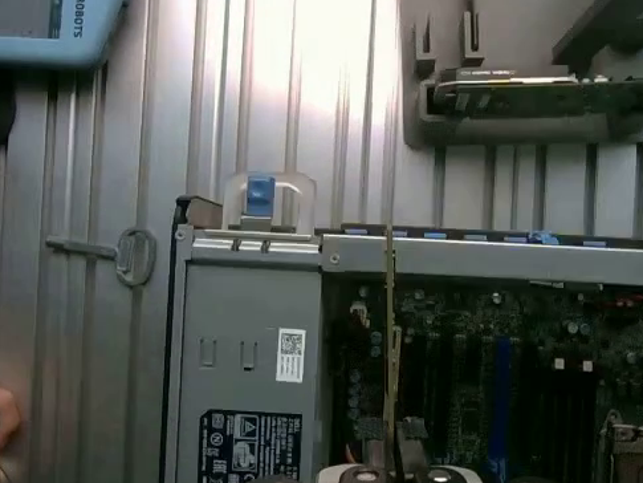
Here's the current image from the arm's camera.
distance from camera to the motherboard at pixel (561, 369) = 0.373 meters
d(the spot at (383, 82), the motherboard at pixel (561, 369)) = 0.260 meters
closest to lens, the spot at (572, 431) or the spot at (166, 197) = the spot at (572, 431)
straight-line distance the spot at (512, 397) to the spot at (377, 159) = 0.210 meters
lens-to-spot at (383, 82) distance = 0.417 meters
depth at the spot at (377, 159) = 0.415 meters
camera range to the spot at (362, 431) = 0.389 meters
